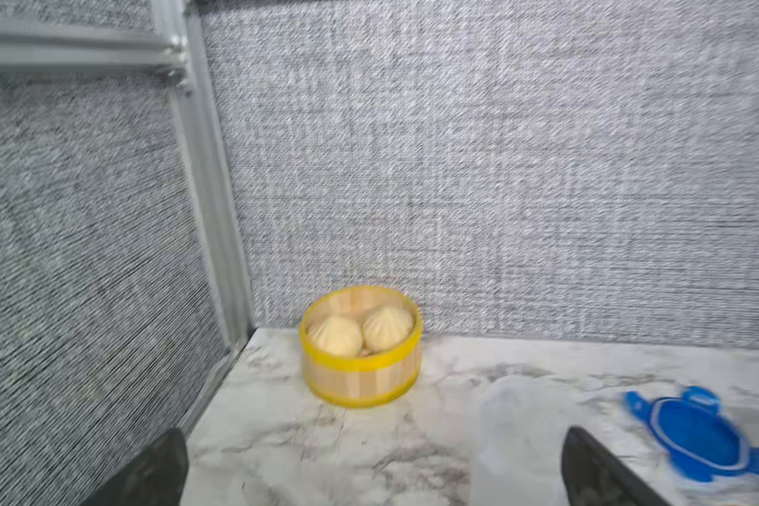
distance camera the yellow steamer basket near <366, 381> 417 millimeters
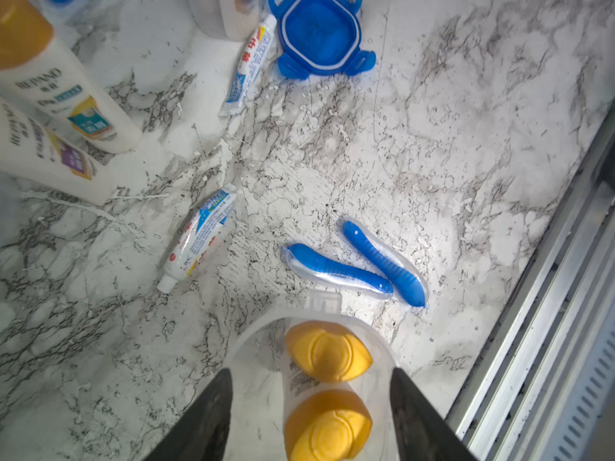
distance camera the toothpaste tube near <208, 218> 217 millimeters
